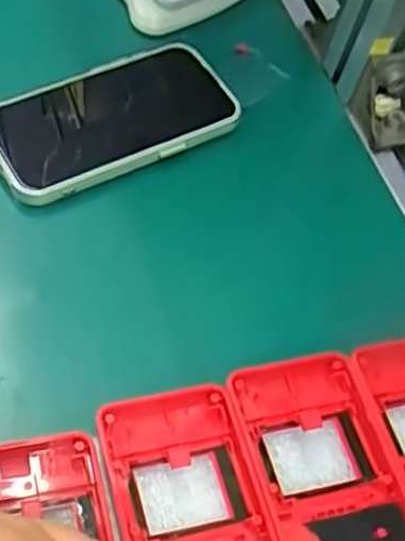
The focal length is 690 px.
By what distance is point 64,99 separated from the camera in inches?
22.53

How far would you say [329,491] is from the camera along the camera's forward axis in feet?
1.016

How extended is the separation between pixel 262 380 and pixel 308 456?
0.040 metres

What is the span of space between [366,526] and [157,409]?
0.331 feet

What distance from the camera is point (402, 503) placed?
304mm

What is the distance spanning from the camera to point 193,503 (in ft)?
0.974

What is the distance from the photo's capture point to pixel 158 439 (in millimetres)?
302

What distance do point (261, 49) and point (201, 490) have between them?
0.322m

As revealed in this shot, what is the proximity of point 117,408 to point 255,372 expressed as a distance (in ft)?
0.223

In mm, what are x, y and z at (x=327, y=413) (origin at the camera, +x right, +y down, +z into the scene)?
(57, 68, 329)

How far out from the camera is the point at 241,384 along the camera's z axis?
31.9cm

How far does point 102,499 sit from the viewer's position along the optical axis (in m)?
0.287

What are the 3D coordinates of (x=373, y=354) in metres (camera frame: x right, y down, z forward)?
(0.080, 0.041, 0.342)

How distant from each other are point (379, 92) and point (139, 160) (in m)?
0.164

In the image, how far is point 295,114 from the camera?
1.607 ft

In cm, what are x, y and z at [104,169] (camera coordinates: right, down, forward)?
(-5.7, -5.7, 39.9)

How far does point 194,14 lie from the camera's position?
50.4 centimetres
